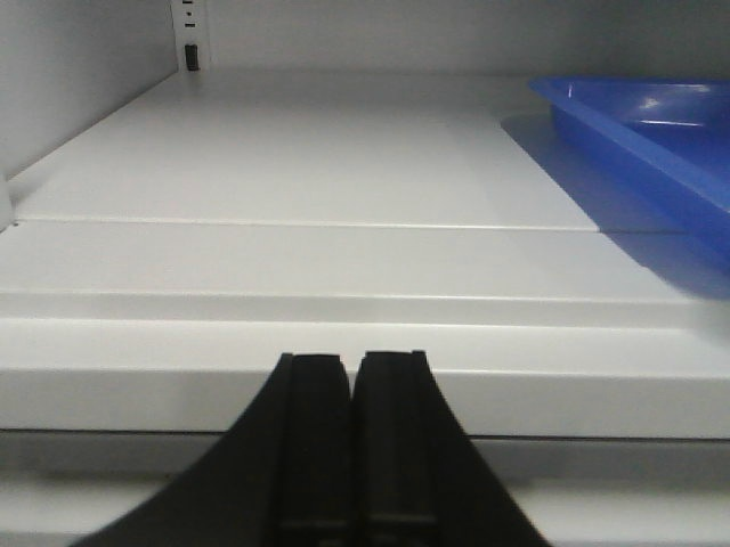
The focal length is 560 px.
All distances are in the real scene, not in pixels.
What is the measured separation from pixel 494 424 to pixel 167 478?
0.352 ft

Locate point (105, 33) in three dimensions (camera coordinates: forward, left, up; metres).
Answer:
(0.375, 0.163, 0.144)

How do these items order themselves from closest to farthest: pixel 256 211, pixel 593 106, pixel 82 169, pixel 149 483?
pixel 149 483 → pixel 256 211 → pixel 82 169 → pixel 593 106

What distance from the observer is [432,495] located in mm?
75

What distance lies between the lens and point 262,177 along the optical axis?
0.935 feet

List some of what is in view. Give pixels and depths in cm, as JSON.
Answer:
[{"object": "cabinet", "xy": [286, 171], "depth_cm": 29.5}]

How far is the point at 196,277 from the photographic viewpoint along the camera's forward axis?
7.61 inches

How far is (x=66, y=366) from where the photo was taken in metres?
0.158

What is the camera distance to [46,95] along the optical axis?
301 mm

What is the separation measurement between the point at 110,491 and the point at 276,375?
4.63 inches

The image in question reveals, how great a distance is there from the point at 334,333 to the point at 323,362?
0.064m

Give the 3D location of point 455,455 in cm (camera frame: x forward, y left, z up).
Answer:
(8.2, -1.5, -3.0)

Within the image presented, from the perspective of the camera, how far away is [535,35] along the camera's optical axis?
54.3 cm

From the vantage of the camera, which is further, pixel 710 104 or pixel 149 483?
pixel 710 104

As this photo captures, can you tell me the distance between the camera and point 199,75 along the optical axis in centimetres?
51.6

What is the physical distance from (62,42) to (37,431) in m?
0.236

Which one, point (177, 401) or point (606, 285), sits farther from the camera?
point (606, 285)

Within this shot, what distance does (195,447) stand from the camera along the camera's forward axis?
6.75 inches
